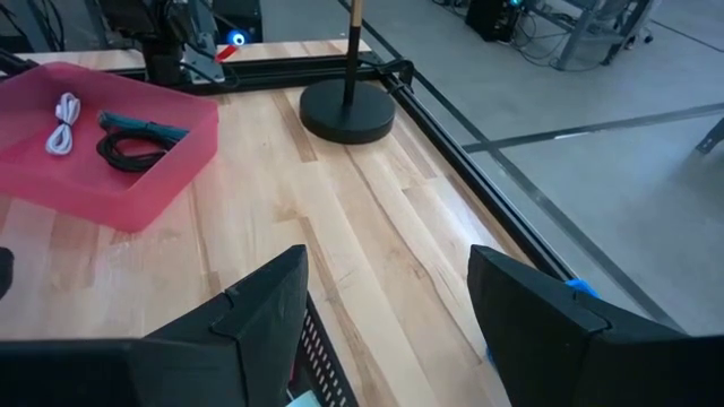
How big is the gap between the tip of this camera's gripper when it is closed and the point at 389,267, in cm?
30.6

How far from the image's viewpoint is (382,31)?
3.34 metres

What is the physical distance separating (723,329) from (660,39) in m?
3.80

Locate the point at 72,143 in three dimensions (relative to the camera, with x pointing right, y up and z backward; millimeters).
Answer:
(-383, 78, -485)

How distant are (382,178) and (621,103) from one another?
3.09 metres

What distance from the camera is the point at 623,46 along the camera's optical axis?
11.662 ft

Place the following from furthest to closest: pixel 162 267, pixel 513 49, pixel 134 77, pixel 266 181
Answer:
pixel 513 49 → pixel 134 77 → pixel 266 181 → pixel 162 267

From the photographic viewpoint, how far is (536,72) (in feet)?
10.00

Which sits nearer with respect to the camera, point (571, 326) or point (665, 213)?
point (571, 326)

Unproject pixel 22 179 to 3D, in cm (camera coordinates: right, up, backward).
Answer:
(-34.8, 2.3, -37.4)

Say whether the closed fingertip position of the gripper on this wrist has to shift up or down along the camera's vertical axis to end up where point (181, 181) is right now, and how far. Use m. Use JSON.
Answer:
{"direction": "up", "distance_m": 0.043}

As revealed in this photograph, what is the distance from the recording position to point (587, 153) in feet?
7.40

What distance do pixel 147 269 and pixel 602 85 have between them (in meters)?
3.56

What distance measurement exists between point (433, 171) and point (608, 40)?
369.6 centimetres

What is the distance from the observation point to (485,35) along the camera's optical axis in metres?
3.60

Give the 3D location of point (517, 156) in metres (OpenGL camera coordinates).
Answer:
(0.920, 0.262, -2.146)

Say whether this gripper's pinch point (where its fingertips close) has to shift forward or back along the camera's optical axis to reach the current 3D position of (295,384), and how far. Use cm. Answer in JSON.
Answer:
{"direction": "forward", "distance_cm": 20.0}

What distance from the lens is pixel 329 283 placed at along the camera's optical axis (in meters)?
0.39

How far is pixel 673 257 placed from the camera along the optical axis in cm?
170.6

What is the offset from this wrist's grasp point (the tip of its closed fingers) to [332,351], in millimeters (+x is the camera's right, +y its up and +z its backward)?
(-32, -95, -169)

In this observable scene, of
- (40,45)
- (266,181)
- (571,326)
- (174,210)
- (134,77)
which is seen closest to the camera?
(571,326)

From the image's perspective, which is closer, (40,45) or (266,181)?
(266,181)

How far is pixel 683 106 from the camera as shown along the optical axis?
2861 millimetres

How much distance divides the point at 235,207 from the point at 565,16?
3.98m

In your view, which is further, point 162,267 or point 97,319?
point 162,267

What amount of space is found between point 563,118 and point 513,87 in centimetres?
46.9

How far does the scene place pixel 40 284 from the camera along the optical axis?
0.34 m
